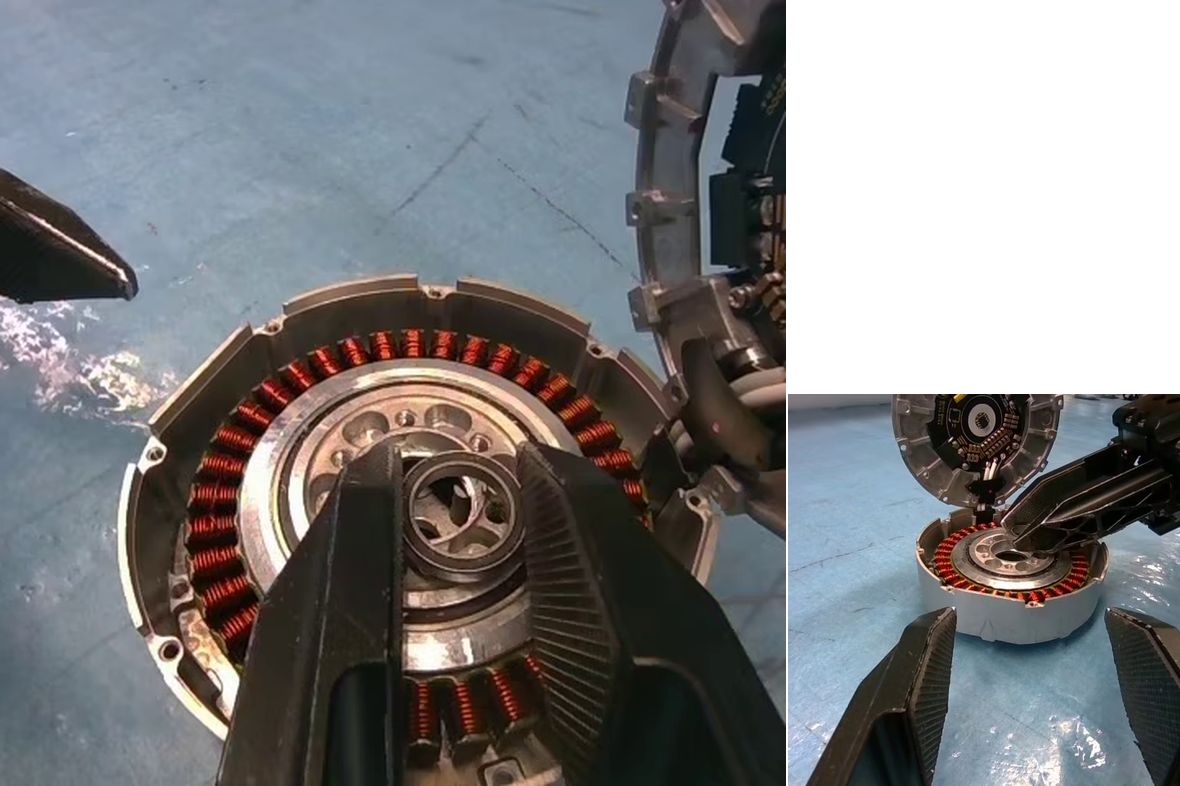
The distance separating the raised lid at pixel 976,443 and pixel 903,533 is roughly 0.095 m.
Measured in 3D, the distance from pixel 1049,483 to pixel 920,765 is 0.144 m.
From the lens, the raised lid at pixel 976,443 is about 0.173 m away.
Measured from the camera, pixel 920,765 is 0.068 m away.
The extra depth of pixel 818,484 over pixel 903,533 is 0.075 m.
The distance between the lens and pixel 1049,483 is 0.166 m.
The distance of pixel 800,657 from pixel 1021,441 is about 0.157 m.
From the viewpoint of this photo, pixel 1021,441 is 0.180 m away.
